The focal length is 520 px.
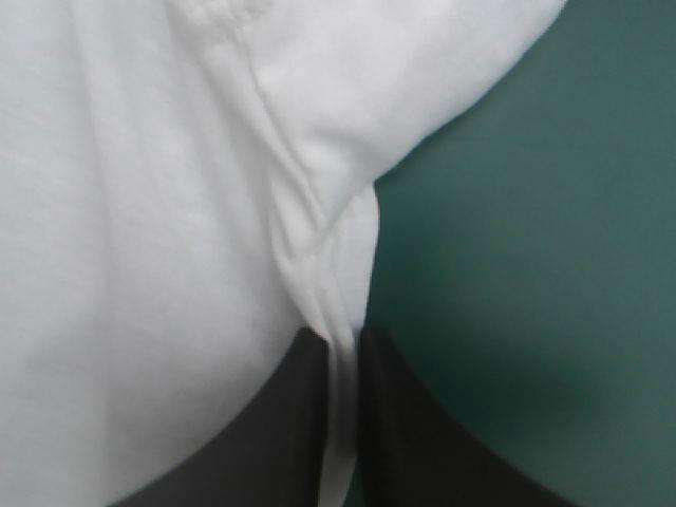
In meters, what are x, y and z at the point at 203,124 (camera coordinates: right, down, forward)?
(-0.032, -0.025, 0.124)

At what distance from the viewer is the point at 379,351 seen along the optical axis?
0.104 metres

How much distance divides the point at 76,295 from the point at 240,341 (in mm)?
42

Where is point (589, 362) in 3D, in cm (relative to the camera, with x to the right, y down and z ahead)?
(5.7, 3.0, 11.8)

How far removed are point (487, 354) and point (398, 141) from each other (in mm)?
53

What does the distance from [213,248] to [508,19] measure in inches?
3.27

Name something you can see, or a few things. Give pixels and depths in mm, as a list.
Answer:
- T-shirt (317, 254): 116 mm

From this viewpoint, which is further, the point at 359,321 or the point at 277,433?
the point at 359,321

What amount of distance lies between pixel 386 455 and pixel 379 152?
0.063 m

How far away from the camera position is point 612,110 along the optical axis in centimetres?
11.5

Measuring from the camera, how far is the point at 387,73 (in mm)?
111

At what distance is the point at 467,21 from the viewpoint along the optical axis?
0.361 feet

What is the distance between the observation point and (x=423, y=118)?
114 mm

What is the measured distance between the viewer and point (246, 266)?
125 millimetres

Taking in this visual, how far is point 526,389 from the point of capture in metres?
0.119

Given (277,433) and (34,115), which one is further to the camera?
(34,115)

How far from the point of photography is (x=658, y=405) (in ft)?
0.380
